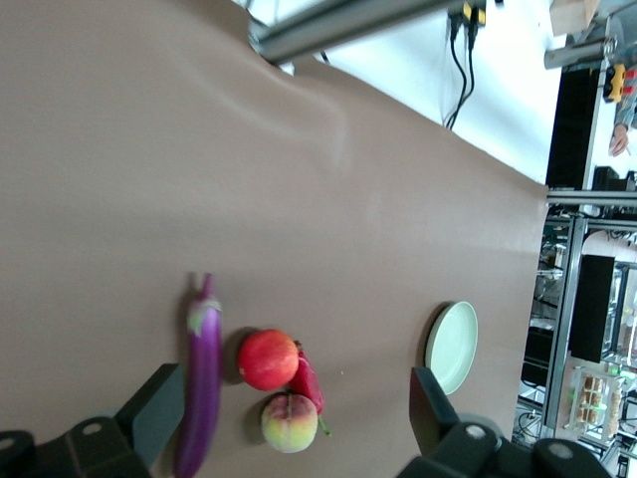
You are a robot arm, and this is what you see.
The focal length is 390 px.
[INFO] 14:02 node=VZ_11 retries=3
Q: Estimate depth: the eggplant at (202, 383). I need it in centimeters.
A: 45.2 cm
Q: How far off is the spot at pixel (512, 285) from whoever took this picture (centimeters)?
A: 122.8 cm
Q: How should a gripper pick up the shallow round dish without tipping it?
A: Grip it gently by the rim and keep it level while lifting.
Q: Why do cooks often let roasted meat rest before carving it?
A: Resting helps the meat keep more of its juices when it is cut.
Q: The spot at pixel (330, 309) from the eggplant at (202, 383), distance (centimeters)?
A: 25.5 cm
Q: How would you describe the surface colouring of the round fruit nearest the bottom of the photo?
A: It has a blotchy mix of pale yellow-green and reddish pink.
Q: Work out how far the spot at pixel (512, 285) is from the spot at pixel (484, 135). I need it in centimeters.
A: 51.5 cm
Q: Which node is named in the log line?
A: The node named in the log line is VZ_11.
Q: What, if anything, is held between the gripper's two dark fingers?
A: Nothing is held
